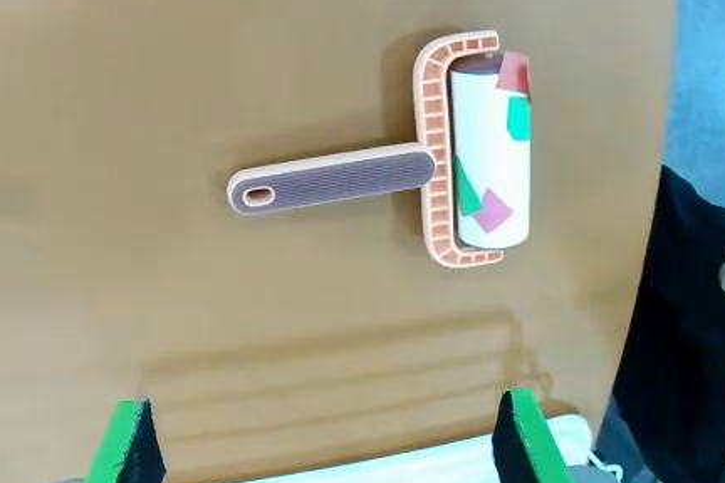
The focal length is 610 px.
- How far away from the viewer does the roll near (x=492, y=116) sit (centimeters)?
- 31.0 cm.
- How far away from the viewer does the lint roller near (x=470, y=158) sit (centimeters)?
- 32.5 cm.
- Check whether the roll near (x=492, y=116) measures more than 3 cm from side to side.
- Yes.
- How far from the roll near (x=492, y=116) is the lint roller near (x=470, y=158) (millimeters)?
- 27 mm.
